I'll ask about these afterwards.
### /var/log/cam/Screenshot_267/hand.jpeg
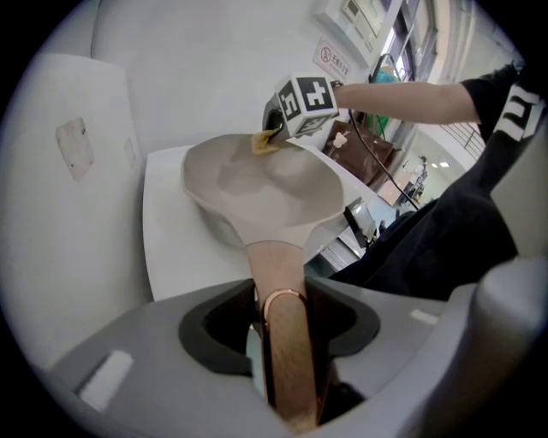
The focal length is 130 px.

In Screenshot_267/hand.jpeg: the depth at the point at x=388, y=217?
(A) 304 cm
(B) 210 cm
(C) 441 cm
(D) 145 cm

B

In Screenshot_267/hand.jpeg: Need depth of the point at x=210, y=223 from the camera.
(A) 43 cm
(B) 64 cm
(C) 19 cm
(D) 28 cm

C

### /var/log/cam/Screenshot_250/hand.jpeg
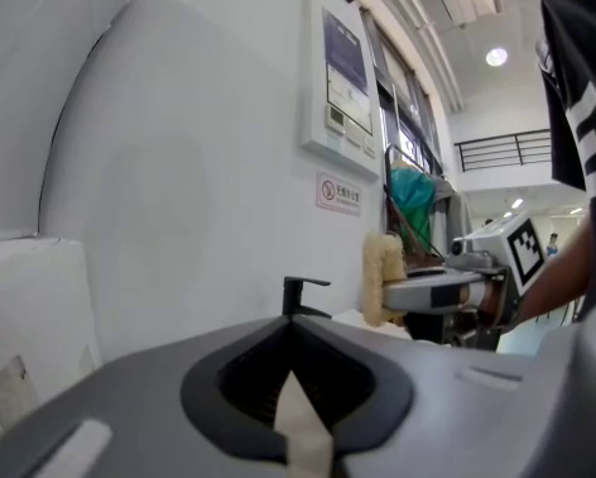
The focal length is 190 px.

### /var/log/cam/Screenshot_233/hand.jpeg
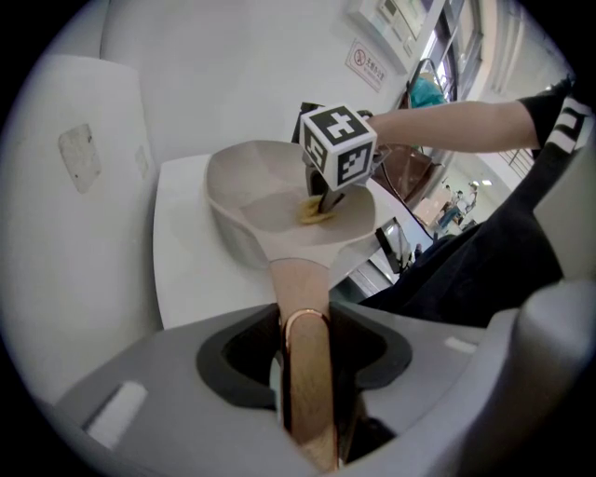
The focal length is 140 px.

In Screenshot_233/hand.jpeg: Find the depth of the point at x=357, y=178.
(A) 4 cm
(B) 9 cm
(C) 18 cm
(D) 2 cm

C

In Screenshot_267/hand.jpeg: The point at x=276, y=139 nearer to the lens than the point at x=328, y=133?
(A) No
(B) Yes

B

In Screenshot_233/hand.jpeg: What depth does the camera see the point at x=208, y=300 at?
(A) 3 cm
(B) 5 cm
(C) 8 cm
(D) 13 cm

D

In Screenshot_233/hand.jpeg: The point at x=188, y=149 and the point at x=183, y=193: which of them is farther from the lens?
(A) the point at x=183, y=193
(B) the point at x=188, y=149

B

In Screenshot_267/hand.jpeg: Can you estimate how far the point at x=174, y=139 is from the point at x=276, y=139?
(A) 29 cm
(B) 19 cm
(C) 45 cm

A

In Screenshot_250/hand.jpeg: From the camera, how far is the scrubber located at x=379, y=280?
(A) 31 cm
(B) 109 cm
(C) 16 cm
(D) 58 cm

C

